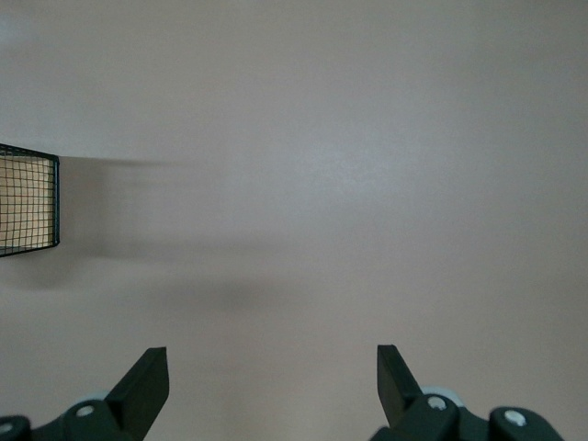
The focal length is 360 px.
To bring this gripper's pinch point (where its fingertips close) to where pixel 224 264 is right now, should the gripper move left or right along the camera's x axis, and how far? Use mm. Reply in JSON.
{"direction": "left", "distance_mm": 115}

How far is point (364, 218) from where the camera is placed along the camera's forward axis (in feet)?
2.047

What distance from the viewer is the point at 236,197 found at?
2.029 ft

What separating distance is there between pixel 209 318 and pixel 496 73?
66.0 centimetres

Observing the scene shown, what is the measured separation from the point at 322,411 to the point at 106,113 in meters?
0.653

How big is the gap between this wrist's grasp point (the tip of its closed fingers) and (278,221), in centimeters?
46.3

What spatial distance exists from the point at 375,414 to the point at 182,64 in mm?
710

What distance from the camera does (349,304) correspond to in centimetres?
63.3

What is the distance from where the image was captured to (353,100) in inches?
24.02

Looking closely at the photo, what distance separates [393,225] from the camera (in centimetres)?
62.5

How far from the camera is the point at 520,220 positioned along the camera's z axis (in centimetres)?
62.8

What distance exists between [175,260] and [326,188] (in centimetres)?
29.4

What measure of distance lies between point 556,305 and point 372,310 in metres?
0.336

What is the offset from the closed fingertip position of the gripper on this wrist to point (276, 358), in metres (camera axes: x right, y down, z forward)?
(-0.026, 0.187, 0.475)

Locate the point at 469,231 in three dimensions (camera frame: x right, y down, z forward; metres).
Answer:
(0.308, 0.016, 0.628)

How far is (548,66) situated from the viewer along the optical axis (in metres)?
0.610

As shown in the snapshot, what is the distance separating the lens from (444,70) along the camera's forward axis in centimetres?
60.9

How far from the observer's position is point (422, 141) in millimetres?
616

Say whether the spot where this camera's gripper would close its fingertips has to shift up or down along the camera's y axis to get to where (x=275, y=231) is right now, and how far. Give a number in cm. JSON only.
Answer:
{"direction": "up", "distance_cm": 4.2}

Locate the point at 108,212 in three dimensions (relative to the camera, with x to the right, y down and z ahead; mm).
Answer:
(-327, -16, 617)

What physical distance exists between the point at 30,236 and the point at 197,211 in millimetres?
259

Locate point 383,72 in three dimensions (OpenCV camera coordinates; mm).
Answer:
(150, -257, 608)
